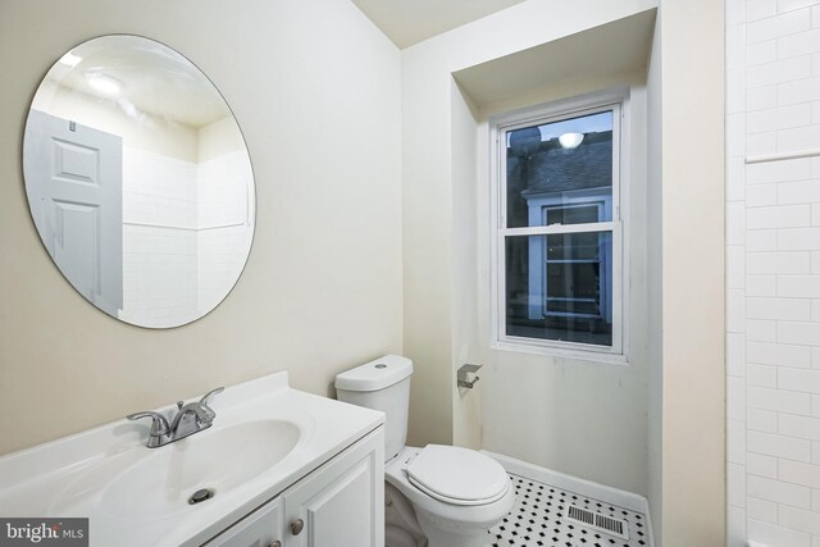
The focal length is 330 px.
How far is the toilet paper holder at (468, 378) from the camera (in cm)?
186.3
